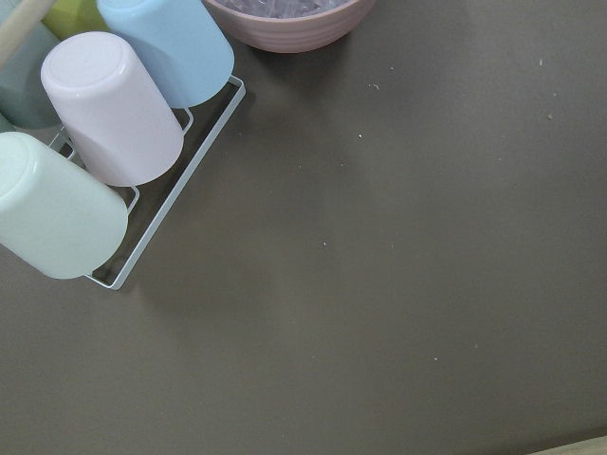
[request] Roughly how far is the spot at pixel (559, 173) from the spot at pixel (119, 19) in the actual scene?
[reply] Close to 37.9 cm.
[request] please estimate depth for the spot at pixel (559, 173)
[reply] Maybe 40.3 cm.
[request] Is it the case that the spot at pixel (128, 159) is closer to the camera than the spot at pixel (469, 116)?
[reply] yes
